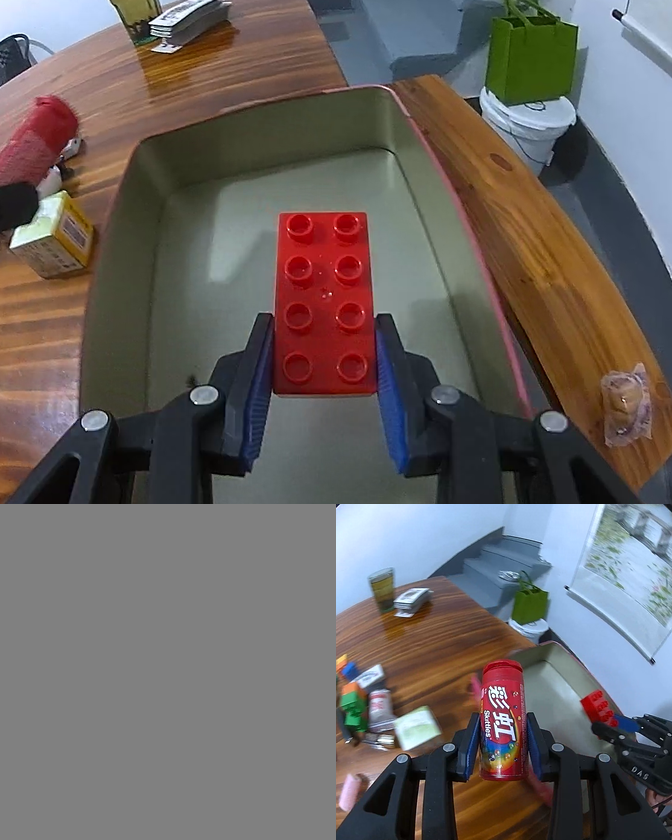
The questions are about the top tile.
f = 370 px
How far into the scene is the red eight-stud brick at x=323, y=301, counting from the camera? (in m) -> Measured from the camera, the red eight-stud brick at x=323, y=301 is 0.113 meters away.
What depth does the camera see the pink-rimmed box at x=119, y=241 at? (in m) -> Looking through the camera, the pink-rimmed box at x=119, y=241 is about 0.190 meters away.
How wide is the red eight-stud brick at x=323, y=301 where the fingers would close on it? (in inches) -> The breadth of the red eight-stud brick at x=323, y=301 is about 1.2 inches.
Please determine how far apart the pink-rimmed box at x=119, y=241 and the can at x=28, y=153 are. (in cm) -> Straight-line distance, the pink-rimmed box at x=119, y=241 to the can at x=28, y=153: 8.3 centimeters.
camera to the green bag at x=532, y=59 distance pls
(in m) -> Measured from the camera, the green bag at x=532, y=59 is 0.851 meters away.
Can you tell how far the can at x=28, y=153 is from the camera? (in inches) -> The camera sees the can at x=28, y=153 at a depth of 4.6 inches.
